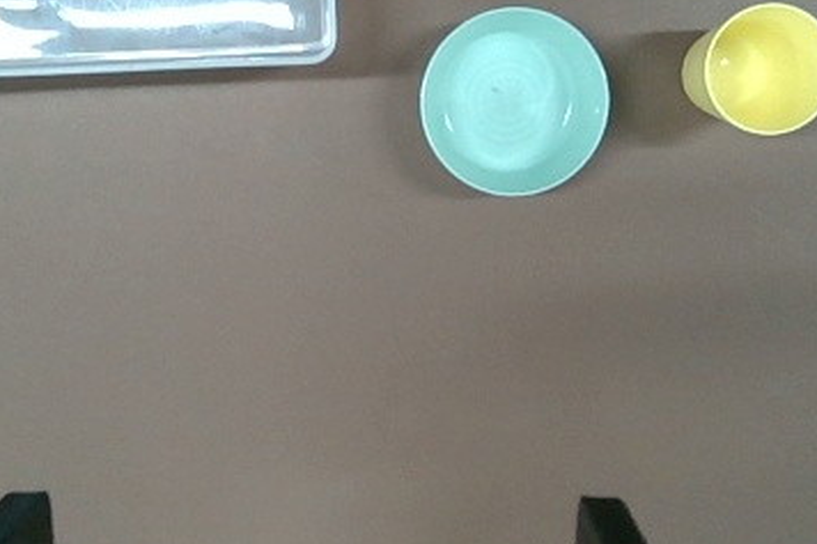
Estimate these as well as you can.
Would a 9 cm slot accommodate the mint-green bowl widthwise? Write 1 for yes and 0 for no.
Answer:
0
How far into the scene is the yellow cup, counting from the camera? Measure in cm. Answer in a sentence.
Answer:
The distance from the camera to the yellow cup is 58.9 cm.
Say the depth of the mint-green bowl. Measure in cm. Answer in a sentence.
Answer:
The mint-green bowl has a depth from the camera of 60.8 cm.
